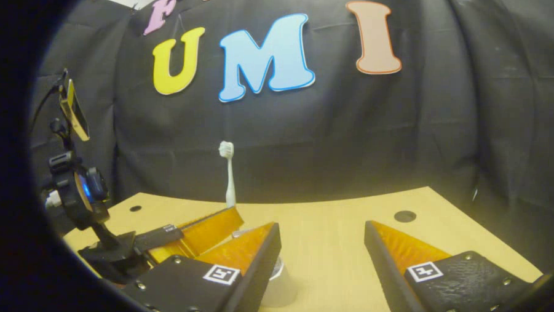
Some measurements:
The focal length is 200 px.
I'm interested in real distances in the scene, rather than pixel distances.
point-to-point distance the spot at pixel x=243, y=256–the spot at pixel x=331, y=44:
630 millimeters
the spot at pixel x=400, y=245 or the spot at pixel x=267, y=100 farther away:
The spot at pixel x=267, y=100
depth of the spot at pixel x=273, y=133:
625 millimeters
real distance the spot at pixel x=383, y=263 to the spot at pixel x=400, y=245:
17 millimeters
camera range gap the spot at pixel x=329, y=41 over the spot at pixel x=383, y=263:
419 millimeters
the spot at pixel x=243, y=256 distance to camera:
102 millimeters
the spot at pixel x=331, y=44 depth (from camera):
504 millimeters
